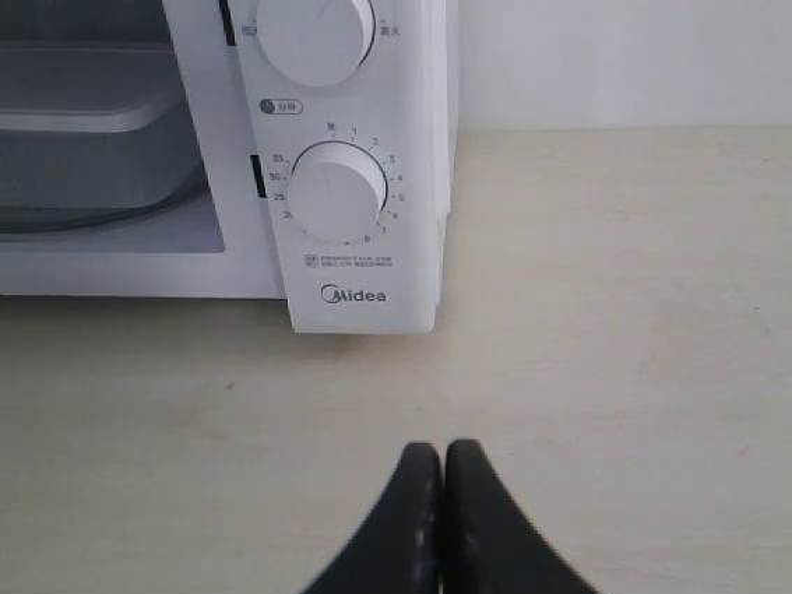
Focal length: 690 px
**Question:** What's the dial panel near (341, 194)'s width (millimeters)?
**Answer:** 44 millimeters wide.

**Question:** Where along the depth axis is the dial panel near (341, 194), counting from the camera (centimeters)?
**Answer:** 31.9 centimeters, roughly.

